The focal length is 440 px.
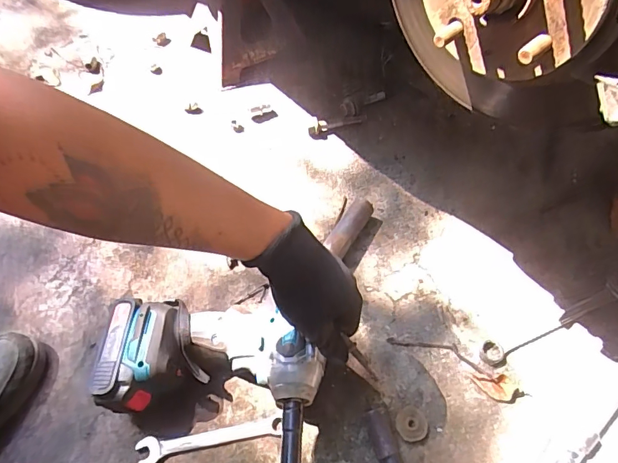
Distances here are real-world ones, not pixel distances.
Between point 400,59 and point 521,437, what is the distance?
0.631m

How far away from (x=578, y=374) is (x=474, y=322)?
0.125 metres

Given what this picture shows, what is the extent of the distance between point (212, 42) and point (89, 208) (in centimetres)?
66.7

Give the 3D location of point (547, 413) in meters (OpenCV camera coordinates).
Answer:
(0.263, 0.202, 0.490)

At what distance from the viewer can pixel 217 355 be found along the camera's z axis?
21.26 inches

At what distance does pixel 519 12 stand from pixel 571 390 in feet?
1.365

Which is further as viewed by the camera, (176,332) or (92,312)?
(92,312)

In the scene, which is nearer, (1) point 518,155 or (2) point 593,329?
(2) point 593,329

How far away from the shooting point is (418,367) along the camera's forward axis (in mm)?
527

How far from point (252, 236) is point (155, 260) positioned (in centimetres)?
34.0

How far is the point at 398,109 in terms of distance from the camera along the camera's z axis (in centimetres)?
75.3

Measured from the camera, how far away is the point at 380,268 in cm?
60.1

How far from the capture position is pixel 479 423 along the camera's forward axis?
1.620 ft

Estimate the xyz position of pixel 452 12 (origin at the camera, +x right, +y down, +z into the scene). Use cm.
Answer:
(11.3, -17.3, 35.0)

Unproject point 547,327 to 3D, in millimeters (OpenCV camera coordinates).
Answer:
(295, 119, 551)

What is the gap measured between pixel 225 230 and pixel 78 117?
0.113 m

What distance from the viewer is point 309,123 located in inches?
28.69

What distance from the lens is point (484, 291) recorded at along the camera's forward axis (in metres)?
0.579

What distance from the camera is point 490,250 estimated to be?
2.012ft

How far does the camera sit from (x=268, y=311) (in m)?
0.472

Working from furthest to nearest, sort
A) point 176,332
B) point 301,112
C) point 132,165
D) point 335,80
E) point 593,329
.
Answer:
point 335,80 → point 301,112 → point 593,329 → point 176,332 → point 132,165

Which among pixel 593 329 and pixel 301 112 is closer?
pixel 593 329

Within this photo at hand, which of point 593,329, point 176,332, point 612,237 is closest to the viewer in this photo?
point 176,332
